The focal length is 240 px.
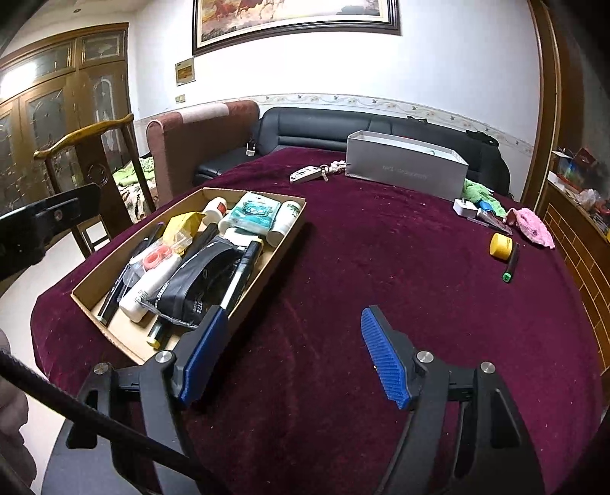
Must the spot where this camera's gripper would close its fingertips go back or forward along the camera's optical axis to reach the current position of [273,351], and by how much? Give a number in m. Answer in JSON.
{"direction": "forward", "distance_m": 0.065}

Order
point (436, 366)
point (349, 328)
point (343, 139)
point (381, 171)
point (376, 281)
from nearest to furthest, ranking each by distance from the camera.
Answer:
point (436, 366), point (349, 328), point (376, 281), point (381, 171), point (343, 139)

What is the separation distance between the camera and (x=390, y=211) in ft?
1.31

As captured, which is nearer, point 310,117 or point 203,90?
point 310,117

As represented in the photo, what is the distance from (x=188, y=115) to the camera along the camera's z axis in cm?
114.3

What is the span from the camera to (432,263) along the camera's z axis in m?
0.28

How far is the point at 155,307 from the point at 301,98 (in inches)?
73.17

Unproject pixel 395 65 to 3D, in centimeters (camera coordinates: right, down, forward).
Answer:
(71.5, -128.3, 113.4)

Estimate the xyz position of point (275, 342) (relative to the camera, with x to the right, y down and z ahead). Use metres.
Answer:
(-0.016, 0.083, 0.201)

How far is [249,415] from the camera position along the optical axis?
5.69 inches

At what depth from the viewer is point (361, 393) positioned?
15.9cm

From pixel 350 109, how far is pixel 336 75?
0.29 metres

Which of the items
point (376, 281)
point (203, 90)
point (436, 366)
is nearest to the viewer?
point (436, 366)

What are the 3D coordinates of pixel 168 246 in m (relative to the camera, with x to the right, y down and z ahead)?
(-0.164, -0.005, 0.279)

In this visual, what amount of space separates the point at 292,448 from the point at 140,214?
1798mm

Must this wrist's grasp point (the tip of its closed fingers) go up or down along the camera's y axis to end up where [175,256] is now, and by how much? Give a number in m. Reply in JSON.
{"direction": "up", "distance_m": 0.030}

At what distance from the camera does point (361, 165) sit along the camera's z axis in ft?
1.64

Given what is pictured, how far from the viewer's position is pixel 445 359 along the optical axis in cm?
17.3

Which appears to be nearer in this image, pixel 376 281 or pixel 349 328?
pixel 349 328

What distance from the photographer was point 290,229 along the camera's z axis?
295mm

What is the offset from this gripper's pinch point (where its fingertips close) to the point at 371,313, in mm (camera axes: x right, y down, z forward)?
(36, -7, -26)

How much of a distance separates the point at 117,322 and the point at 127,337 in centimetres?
3.1

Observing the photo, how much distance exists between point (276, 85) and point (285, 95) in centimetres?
12.0

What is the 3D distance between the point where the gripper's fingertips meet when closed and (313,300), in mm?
115

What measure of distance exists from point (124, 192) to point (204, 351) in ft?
6.79

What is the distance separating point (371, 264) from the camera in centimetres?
28.7

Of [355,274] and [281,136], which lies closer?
[355,274]
